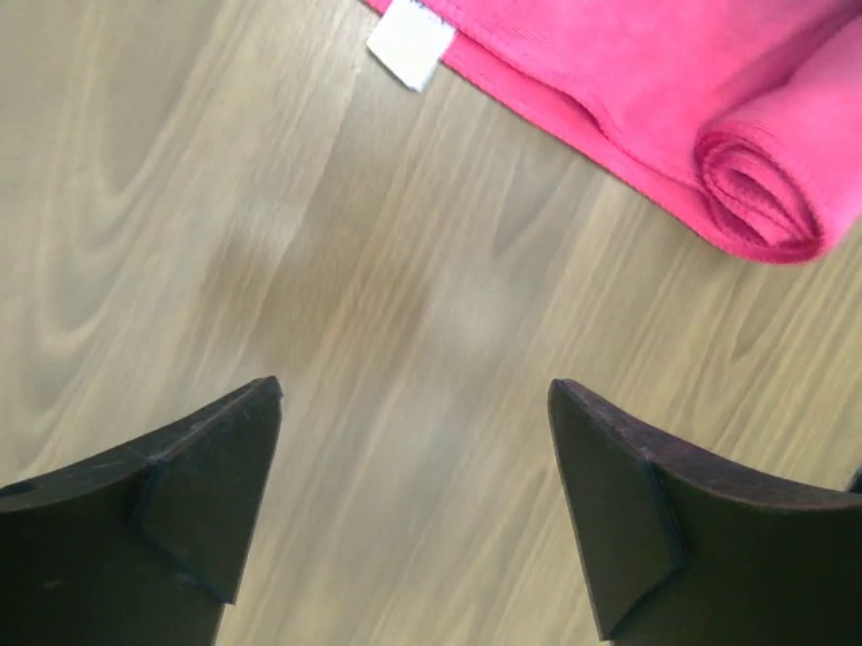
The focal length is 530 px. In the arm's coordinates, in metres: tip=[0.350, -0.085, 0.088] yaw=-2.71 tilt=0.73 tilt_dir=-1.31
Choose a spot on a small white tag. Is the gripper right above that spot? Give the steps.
Small white tag: pixel (411, 37)
Going straight down, the gripper lands at: (393, 337)
Error right in the image ~ 0.009 m
Error up in the image ~ 0.117 m
Image right, in the arm's axes = (cos(yaw), sin(yaw)) = (cos(-2.71), sin(-2.71)) = (-0.908, -0.418)
Image up, in the arm's axes = (-sin(yaw), cos(yaw)) = (0.418, -0.908)
Move = error right * image right + error up * image up = 0.009 * (-0.908, -0.418) + 0.117 * (0.418, -0.908) = (0.041, -0.110) m
New position = tip + move = (0.350, -0.085) + (0.041, -0.110) = (0.391, -0.195) m
Distance to move = sqrt(0.041**2 + (-0.110)**2) = 0.117 m
Lined up (within 0.02 m)? 0.117 >= 0.02, so no
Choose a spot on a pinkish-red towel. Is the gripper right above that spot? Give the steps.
Pinkish-red towel: pixel (719, 104)
Going straight down, the gripper lands at: (393, 337)
Error right in the image ~ 0.139 m
Error up in the image ~ 0.097 m
Image right, in the arm's axes = (cos(yaw), sin(yaw)) = (cos(-2.71), sin(-2.71)) = (-0.908, -0.418)
Image up, in the arm's axes = (-sin(yaw), cos(yaw)) = (0.418, -0.908)
Move = error right * image right + error up * image up = 0.139 * (-0.908, -0.418) + 0.097 * (0.418, -0.908) = (-0.086, -0.146) m
New position = tip + move = (0.350, -0.085) + (-0.086, -0.146) = (0.264, -0.231) m
Distance to move = sqrt((-0.086)**2 + (-0.146)**2) = 0.169 m
Lined up (within 0.02 m)? 0.169 >= 0.02, so no
